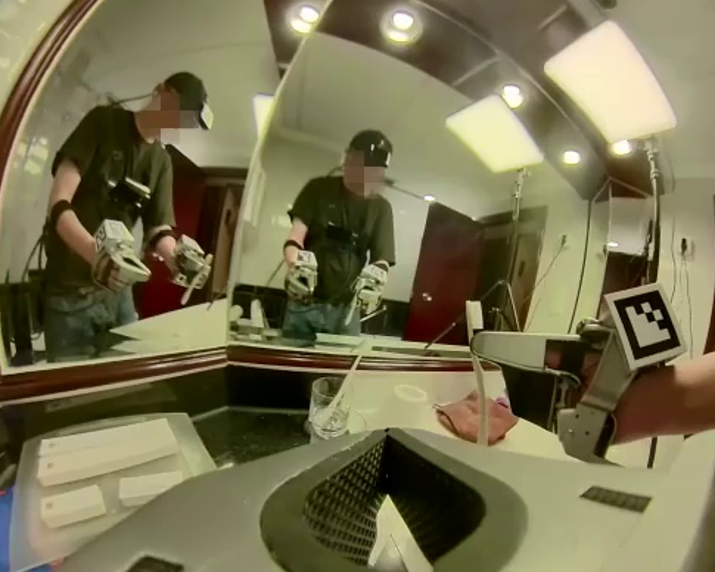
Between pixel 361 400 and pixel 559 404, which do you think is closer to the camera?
pixel 559 404

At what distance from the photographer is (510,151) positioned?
833mm

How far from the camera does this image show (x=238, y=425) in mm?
331

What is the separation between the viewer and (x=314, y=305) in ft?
3.387

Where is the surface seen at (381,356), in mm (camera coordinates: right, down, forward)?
(49, 150, 458)

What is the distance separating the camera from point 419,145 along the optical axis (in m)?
1.524

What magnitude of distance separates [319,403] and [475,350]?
0.276 m

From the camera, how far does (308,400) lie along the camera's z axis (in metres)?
0.414

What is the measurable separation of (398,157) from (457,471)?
2.075 m

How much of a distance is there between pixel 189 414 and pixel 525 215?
2313 millimetres

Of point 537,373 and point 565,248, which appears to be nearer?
point 537,373

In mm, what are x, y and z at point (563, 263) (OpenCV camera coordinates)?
(1435, -210, 1197)

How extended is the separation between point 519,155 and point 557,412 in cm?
116.9

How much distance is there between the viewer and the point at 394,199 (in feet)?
7.157

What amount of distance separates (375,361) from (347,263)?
64.6 cm

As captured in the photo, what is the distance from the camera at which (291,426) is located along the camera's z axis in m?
0.358

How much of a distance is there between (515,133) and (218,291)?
1177 mm

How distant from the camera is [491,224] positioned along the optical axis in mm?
2038

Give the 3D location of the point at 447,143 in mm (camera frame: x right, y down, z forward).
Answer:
(615, -1043, 1411)

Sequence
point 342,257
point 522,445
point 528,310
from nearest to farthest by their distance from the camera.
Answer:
point 522,445 < point 342,257 < point 528,310

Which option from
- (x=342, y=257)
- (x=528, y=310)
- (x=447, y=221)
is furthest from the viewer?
(x=447, y=221)

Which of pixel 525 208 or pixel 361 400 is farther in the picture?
pixel 525 208

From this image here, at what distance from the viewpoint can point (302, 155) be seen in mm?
1715
